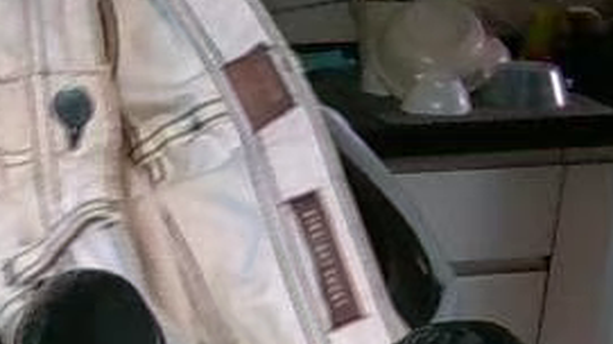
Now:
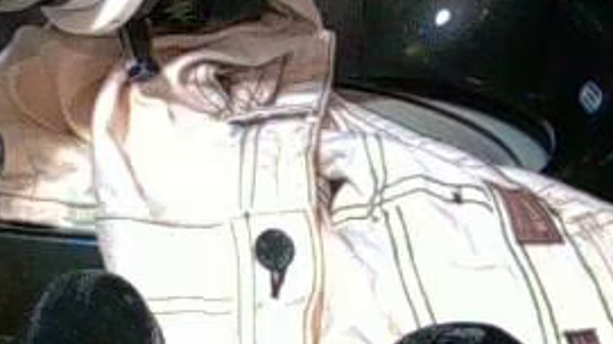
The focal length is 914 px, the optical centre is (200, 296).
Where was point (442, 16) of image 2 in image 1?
hidden
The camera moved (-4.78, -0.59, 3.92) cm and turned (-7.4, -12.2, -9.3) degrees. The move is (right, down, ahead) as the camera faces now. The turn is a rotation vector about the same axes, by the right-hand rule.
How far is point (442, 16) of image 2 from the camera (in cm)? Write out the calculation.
Same point in image 1: hidden, so can't triangulate
Depth by eye: about 69.0 cm
